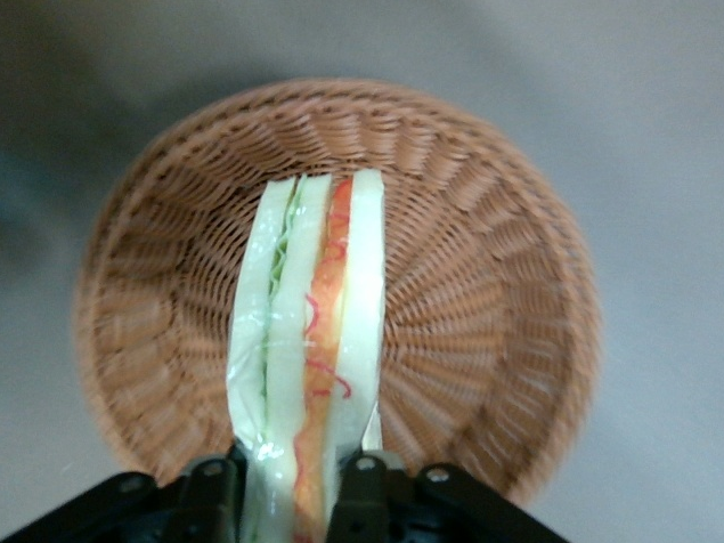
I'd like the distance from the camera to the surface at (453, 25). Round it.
26cm
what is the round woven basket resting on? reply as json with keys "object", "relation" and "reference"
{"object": "basket", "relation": "on", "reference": "light grey surface"}
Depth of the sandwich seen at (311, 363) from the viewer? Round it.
13cm
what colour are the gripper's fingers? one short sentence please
the gripper's fingers are black.
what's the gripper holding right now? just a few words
a wrapped sandwich
